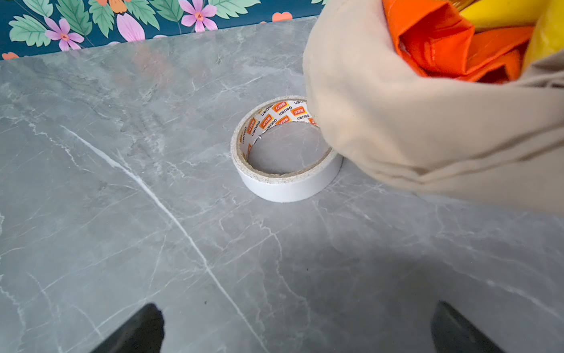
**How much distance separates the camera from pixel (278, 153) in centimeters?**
23.7

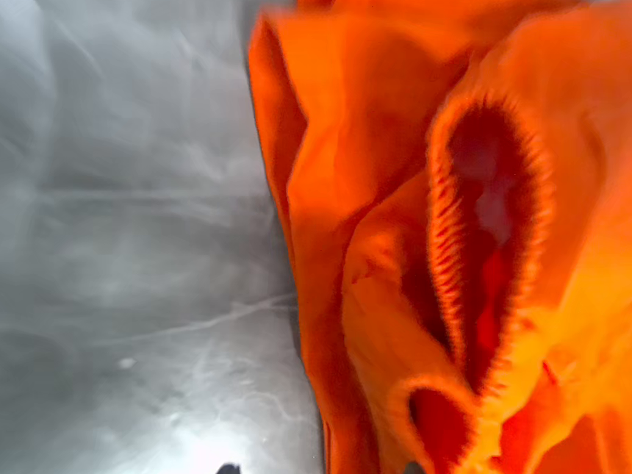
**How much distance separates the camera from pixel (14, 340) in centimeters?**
10.6

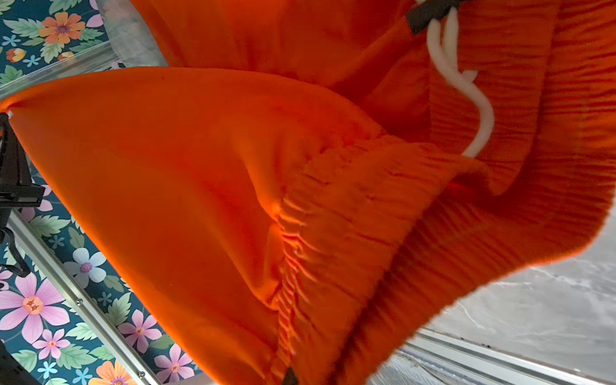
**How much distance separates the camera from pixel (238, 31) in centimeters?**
23.5

